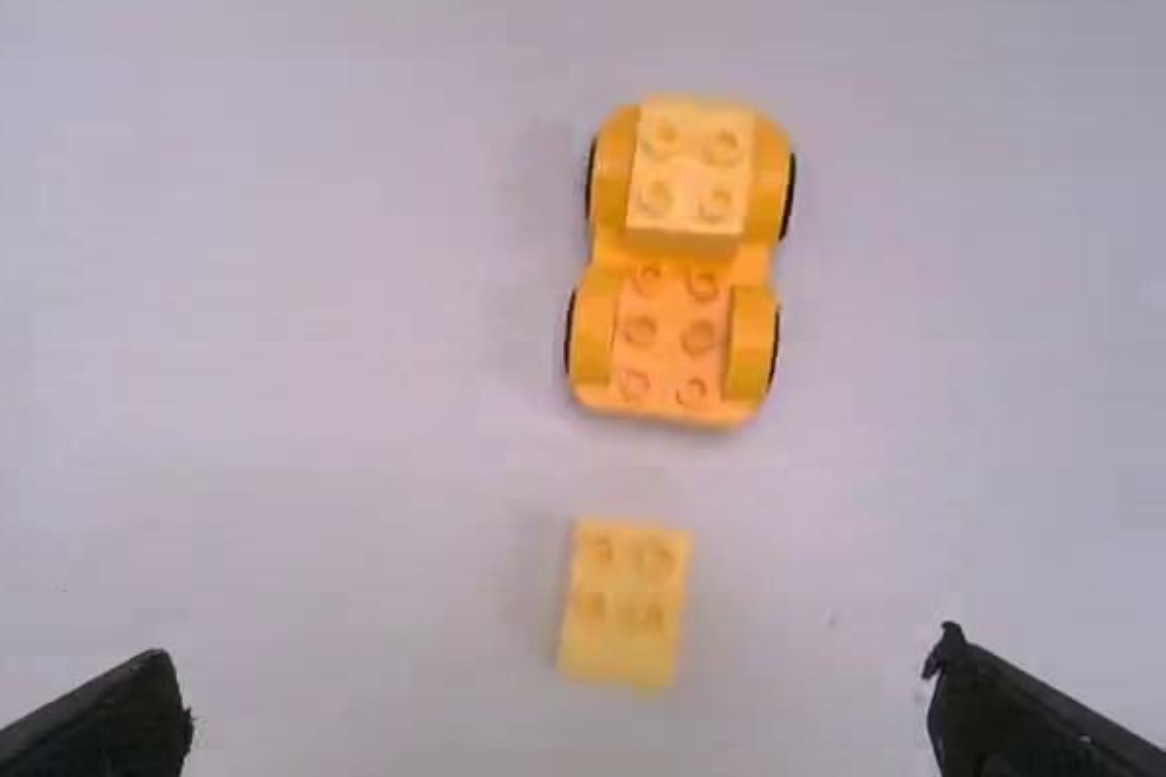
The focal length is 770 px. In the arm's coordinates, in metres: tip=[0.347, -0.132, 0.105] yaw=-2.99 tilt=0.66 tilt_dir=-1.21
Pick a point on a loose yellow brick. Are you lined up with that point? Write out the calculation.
Loose yellow brick: at (621, 605)
Spot straight below the gripper: (627, 618)
Offset right in the picture ≈ -0.002 m
Offset up in the picture ≈ 0.003 m
Picture right, in the arm's axes = (cos(yaw), sin(yaw)) = (cos(-2.99), sin(-2.99)) = (-0.989, -0.151)
Picture up, in the arm's axes = (-sin(yaw), cos(yaw)) = (0.151, -0.989)
Move = offset right · picture right + offset up · picture up = -0.002 · (-0.989, -0.151) + 0.003 · (0.151, -0.989) = (0.002, -0.003) m
New position = tip + move = (0.347, -0.132) + (0.002, -0.003) = (0.349, -0.135) m
Length of the move = √(0.002² + (-0.003)²) = 0.004 m
Lined up (within 0.02 m)? 0.004 < 0.02, so yes
